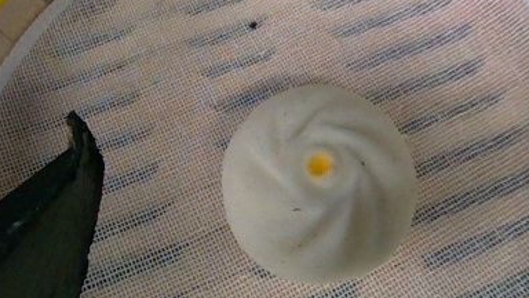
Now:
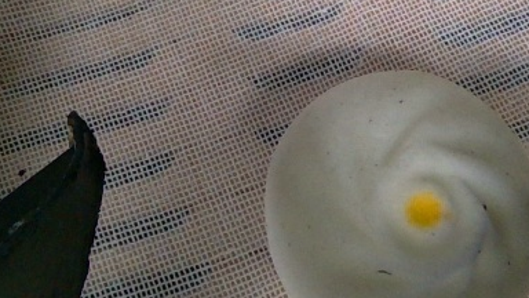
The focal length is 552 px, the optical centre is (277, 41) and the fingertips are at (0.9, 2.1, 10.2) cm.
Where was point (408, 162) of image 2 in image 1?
[307, 135]
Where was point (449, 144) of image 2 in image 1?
[337, 123]
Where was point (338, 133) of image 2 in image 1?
[264, 125]
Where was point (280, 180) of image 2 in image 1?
[230, 164]
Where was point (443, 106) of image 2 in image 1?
[335, 101]
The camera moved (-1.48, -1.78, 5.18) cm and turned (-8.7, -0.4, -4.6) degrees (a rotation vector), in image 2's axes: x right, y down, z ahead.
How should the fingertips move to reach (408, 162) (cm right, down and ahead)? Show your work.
Same point in image 1: (307, 135)
Lens distortion: small
Without the rotation = (307, 135) rotated by (8.7, 0.4, 4.6) degrees = (306, 53)
Parallax in y = 53 − 162 = -109 px
Pixels from centre = 53 − 41 = 12 px
Depth = (focal length × move down − pixels from centre × move ahead) ÷ parallax = (552 × (-1.78) − 12 × 5.18) ÷ (-109) = (-982.56 − 62.16) ÷ (-109) = -1044.72 ÷ (-109) = 9.6 cm
Right of the camera = (x − centre x) × depth ÷ focal length = (408 − 277) × 9.6 ÷ 552 = 2.3 cm
Down from the camera = (y − centre y) × depth ÷ focal length = (162 − 41) × 9.6 ÷ 552 = 2.1 cm
From the fingertips = (right, down, depth) − fingertips = (2.3, 2.1, 9.6) − (0.9, 2.1, 10.2) = (1.4, 0.0, -0.6) cm
Between the fingers? yes
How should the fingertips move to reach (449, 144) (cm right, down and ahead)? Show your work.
Same point in image 1: (337, 123)
Lens distortion: small
Without the rotation = (337, 123) rotated by (8.7, 0.4, 4.6) degrees = (337, 43)
Parallax in x = 337 − 449 = -112 px
Pixels from centre = 337 − 277 = 60 px
Depth = (focal length × move right − pixels from centre × move ahead) ÷ parallax = (552 × (-1.48) − 60 × 5.18) ÷ (-112) = (-816.96 − 310.8) ÷ (-112) = -1127.76 ÷ (-112) = 10.1 cm
Right of the camera = (x − centre x) × depth ÷ focal length = (449 − 277) × 10.1 ÷ 552 = 3.1 cm
Down from the camera = (y − centre y) × depth ÷ focal length = (144 − 41) × 10.1 ÷ 552 = 1.9 cm
From the fingertips = (right, down, depth) − fingertips = (3.1, 1.9, 10.1) − (0.9, 2.1, 10.2) = (2.2, -0.2, -0.1) cm
Between the fingers? maybe
